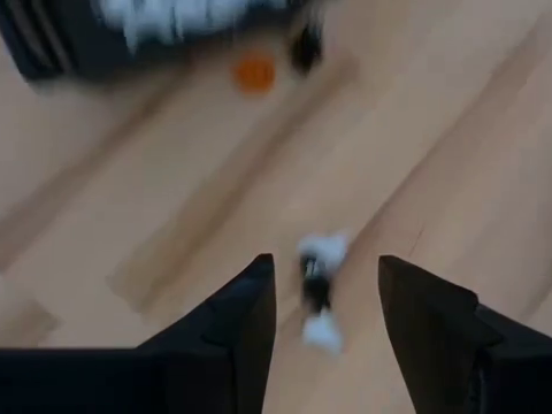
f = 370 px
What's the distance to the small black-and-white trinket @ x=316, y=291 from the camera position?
About 22.1 centimetres.

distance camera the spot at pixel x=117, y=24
That's 21.0 centimetres.

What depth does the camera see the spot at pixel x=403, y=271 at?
It's 9.0 centimetres away.

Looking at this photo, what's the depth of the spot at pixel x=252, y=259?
About 22.4 centimetres.

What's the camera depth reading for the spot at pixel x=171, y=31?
Around 21.3 centimetres.

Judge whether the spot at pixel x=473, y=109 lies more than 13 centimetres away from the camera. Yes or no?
Yes.

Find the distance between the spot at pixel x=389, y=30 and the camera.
Roughly 24.2 centimetres from the viewpoint.

